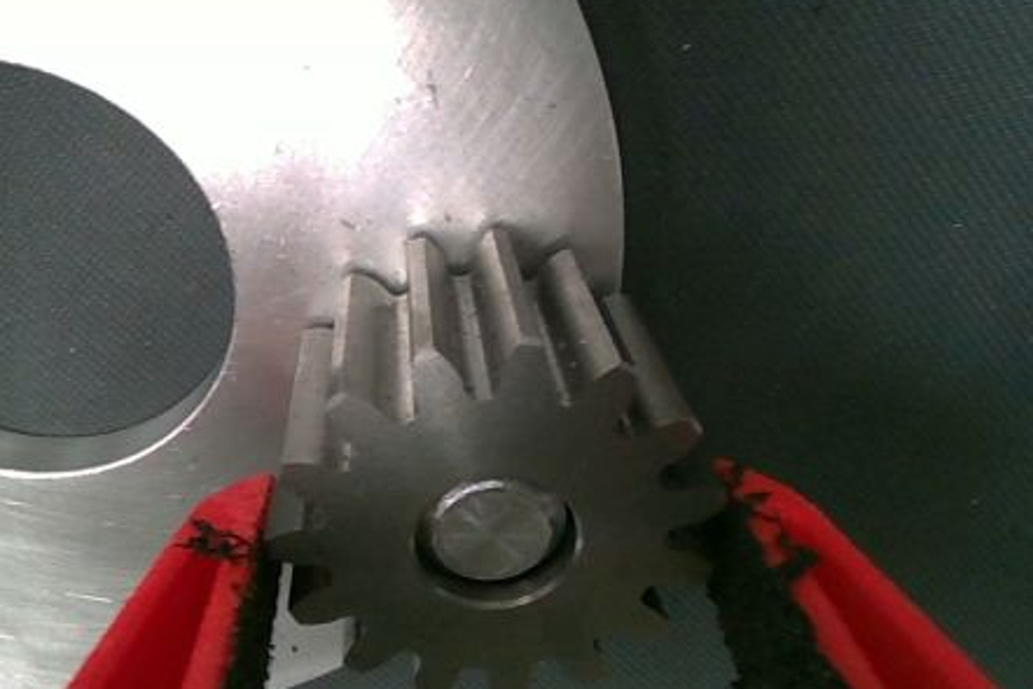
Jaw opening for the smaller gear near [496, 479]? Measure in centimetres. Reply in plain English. I'd say 4.0 cm.
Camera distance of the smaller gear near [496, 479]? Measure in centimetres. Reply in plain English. It's about 8.0 cm away.
